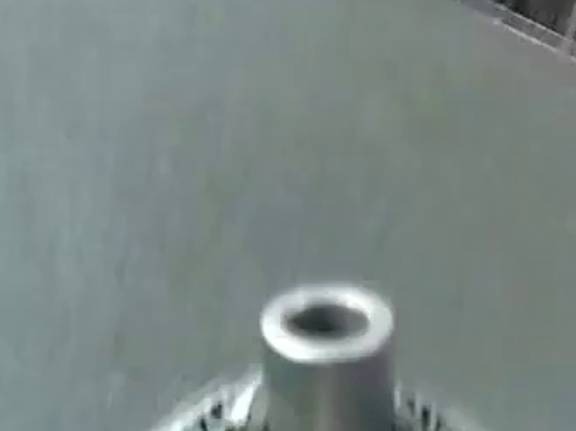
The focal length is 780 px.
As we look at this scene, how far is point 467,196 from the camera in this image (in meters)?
0.310

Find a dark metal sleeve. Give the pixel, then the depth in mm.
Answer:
(326,402), 110 mm

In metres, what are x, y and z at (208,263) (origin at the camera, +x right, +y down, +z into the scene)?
(-0.026, 0.016, 0.256)

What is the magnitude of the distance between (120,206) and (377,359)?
0.166m

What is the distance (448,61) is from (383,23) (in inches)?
1.41

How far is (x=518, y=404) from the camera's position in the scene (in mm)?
251

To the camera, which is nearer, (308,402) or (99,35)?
(308,402)

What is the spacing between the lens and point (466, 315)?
0.886 feet

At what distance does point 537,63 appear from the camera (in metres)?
0.382

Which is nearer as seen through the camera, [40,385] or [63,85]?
[40,385]

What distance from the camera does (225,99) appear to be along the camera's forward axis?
30.8cm

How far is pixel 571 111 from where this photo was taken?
0.364 meters

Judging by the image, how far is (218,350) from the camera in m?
0.238

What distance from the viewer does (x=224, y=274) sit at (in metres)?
0.255

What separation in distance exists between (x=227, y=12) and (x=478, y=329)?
17.2 centimetres

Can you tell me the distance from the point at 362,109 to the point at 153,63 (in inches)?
3.36

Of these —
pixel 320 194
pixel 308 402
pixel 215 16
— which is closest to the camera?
pixel 308 402

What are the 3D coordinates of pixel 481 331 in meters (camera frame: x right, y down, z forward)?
(0.067, 0.040, 0.267)
